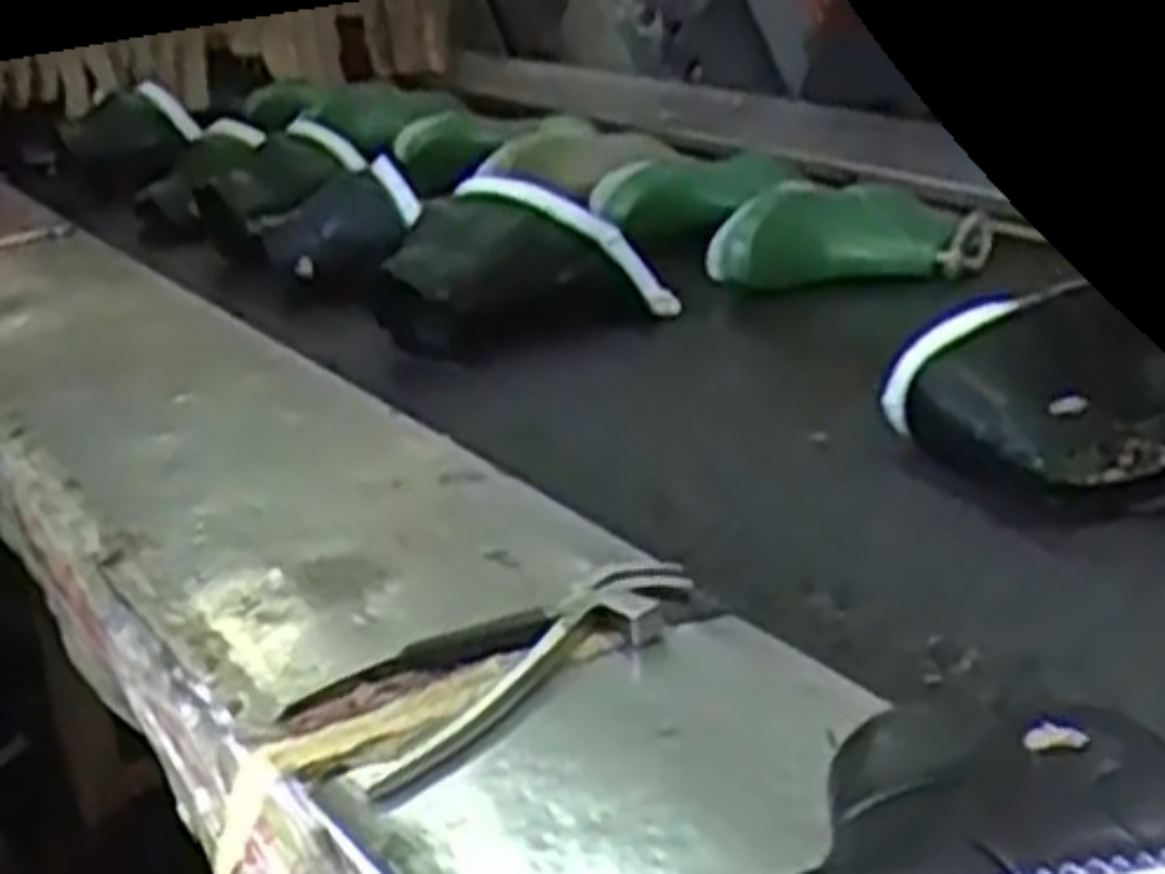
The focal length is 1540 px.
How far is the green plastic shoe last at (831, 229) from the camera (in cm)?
132.3
